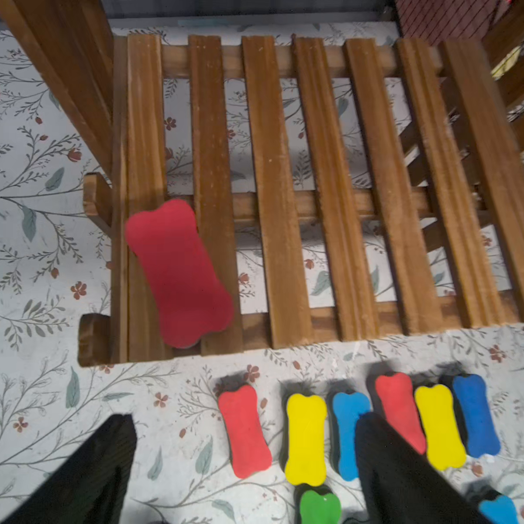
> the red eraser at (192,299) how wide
3.3 cm
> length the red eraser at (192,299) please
6.5 cm
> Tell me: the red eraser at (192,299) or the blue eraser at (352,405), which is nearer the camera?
the red eraser
